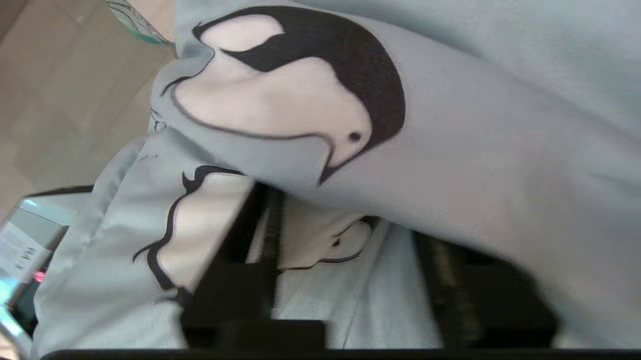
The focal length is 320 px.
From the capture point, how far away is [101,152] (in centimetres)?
89.7

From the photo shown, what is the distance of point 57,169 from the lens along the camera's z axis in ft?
2.957

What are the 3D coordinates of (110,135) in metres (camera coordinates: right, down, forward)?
(-0.580, -0.122, 0.885)

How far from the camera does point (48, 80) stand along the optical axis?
841mm

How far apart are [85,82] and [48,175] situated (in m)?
0.292

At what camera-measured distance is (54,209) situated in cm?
66.0

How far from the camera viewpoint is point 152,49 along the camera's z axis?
0.842 meters

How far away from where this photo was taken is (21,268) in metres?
0.687

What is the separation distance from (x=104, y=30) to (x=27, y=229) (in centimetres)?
51.3

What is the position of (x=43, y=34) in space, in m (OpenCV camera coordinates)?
(-0.698, -0.365, 0.807)

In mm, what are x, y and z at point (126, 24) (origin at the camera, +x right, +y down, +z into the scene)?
(-487, -390, 802)

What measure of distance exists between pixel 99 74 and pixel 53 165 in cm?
29.6

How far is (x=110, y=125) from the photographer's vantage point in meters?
0.877

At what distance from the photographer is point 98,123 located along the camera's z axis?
2.870 feet

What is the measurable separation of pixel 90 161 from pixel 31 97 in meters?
0.212

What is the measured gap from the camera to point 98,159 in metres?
0.900
